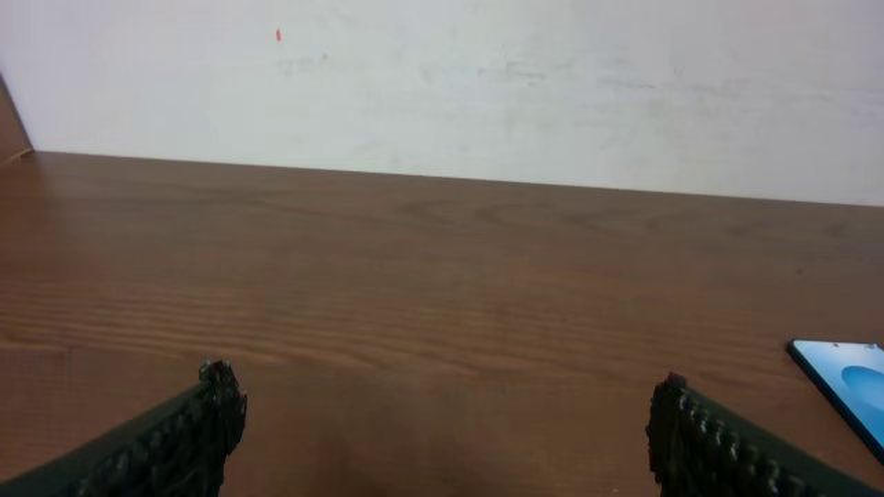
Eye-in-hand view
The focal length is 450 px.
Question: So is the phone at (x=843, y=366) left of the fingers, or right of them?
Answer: Hmm, right.

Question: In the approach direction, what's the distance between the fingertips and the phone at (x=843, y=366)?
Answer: 7.8 inches.

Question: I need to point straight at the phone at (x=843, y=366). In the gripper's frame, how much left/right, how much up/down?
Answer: Go 12.1 inches to the right and 6.3 inches down.

